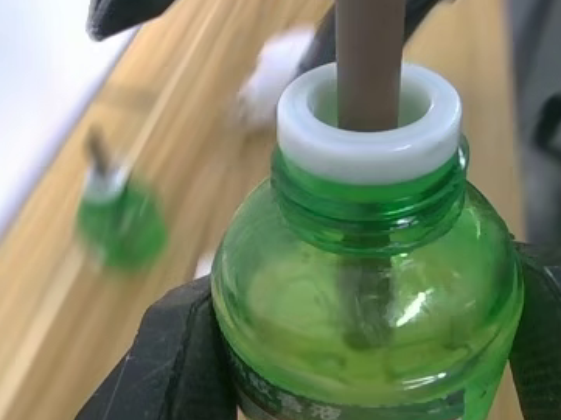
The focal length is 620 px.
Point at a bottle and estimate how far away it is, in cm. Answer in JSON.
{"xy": [367, 273], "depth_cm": 7.2}
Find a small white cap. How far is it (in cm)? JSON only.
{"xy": [367, 159], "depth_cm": 6.4}
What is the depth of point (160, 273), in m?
0.296
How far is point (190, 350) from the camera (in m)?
0.075
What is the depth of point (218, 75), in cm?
41.0
